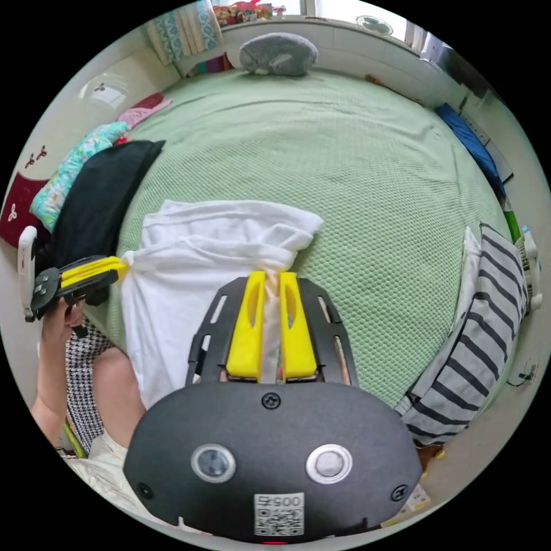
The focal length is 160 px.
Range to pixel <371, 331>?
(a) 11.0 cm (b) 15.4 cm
b
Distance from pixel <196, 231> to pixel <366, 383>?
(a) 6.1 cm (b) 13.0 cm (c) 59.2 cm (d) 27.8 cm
d
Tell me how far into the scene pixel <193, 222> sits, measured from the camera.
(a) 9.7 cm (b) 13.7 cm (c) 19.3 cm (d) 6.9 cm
c
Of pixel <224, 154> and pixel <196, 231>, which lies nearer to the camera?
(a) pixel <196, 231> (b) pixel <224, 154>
a
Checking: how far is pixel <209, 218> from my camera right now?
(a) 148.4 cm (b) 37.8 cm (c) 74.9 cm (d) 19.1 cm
d
